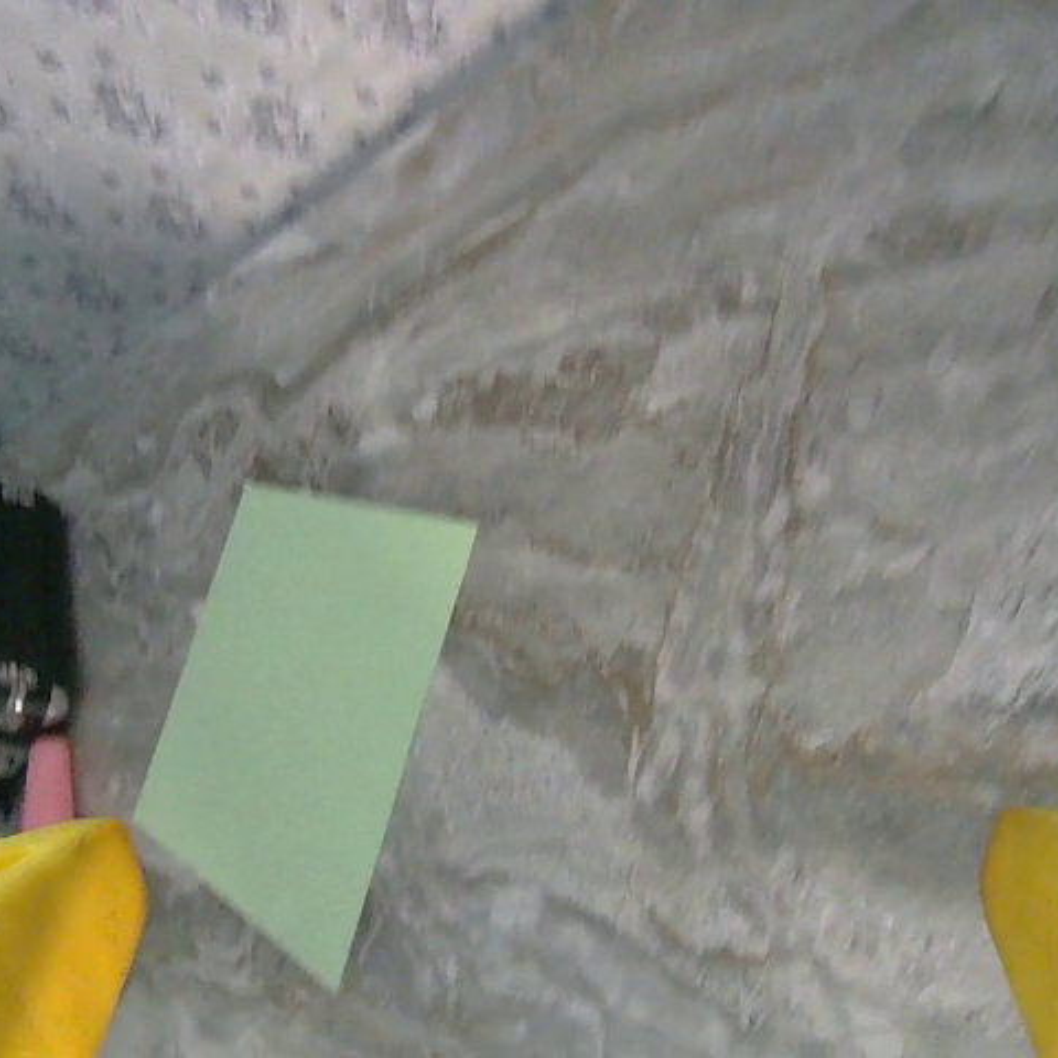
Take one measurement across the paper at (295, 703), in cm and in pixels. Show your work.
Real size ≈ 19.7 cm
Edge pixels: (234, 907), (357, 502)
Apparent size = √((357 - 234)² + (907 - 502)²) = 423 px
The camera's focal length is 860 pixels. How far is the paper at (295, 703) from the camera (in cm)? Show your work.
Depth = focal length · real size / apparent size = 860 · 19.7 / 423 = 40.1 cm
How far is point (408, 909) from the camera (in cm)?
33.1
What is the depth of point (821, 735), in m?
0.25
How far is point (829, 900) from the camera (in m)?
0.24
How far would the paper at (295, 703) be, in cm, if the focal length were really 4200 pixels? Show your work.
Depth = focal length · real size / apparent size = 4200 · 19.7 / 423 = 195.6 cm
